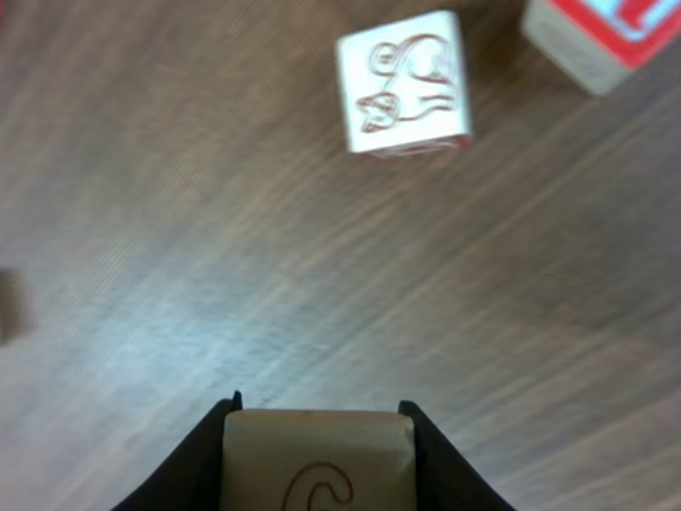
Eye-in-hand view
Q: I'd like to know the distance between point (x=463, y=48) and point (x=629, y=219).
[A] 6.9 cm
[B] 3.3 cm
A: A
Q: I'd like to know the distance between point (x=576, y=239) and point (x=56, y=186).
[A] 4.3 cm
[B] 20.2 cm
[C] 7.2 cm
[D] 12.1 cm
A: B
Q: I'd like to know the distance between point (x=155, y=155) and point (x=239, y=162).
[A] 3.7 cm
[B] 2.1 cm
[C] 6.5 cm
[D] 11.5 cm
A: A
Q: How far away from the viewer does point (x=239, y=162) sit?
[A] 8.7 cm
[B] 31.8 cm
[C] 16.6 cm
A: C
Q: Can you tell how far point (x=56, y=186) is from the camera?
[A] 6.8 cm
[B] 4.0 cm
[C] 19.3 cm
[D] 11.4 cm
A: C
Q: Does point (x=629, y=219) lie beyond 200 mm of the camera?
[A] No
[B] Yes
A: A
